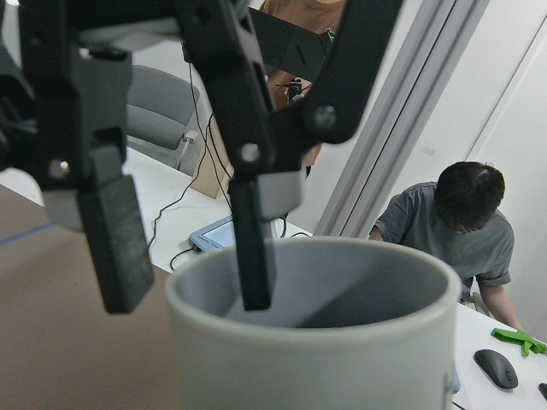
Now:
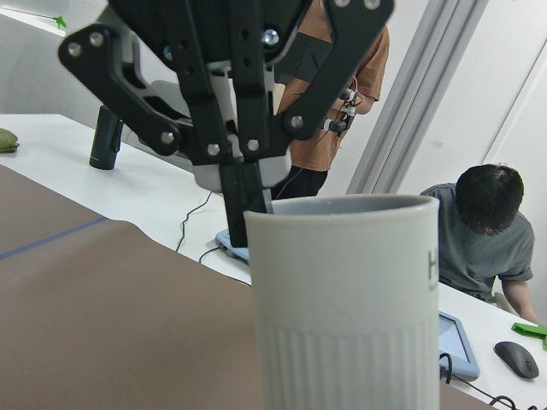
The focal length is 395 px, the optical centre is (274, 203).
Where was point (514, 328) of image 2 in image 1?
[493, 334]
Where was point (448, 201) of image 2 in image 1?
[430, 199]
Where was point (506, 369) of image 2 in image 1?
[485, 378]
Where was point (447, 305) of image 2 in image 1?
hidden
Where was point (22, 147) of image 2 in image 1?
out of view
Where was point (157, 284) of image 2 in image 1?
hidden
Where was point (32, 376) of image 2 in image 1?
out of view
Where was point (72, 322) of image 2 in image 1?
[12, 347]
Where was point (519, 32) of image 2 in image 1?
[506, 30]
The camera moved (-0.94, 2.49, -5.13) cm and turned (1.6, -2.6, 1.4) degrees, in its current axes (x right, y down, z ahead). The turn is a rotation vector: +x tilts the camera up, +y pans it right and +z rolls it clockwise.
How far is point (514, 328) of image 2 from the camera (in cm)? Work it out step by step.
Same point in image 1: (493, 334)
Lens distortion: small
With the camera's turn undone = (493, 334) rotated by (-1.6, 2.6, -1.4) degrees = (523, 344)
Parallax in y = 344 - 328 = 16 px
Pixels from centre = 344 - 203 = 141 px
Depth = (focal length · move down - pixels from centre · move ahead) / parallax = (395 · 2.49 - 141 · (-5.13)) / 16 = (983.55 - (-723.33)) / 16 = 1706.88 / 16 = 106.7 cm
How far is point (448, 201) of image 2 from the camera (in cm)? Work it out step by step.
Same point in image 1: (430, 199)
Lens distortion: small
With the camera's turn undone = (430, 199) rotated by (-1.6, 2.6, -1.4) degrees = (451, 206)
Parallax in y = 206 - 201 = 5 px, too small to triangulate
Depth ≈ 152.4 cm
